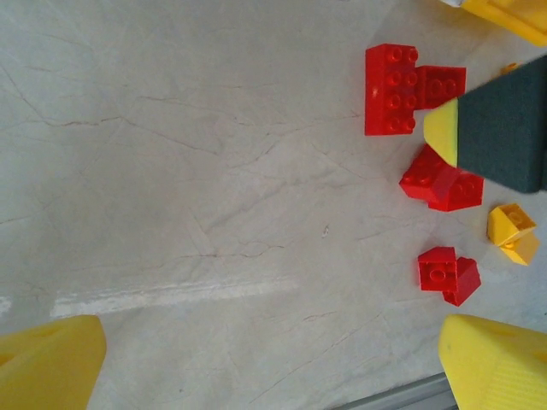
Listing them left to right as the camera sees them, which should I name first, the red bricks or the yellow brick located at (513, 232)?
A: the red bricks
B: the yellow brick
A

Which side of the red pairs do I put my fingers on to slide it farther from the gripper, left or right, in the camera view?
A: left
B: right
A

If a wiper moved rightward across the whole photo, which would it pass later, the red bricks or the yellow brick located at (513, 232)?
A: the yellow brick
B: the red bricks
A

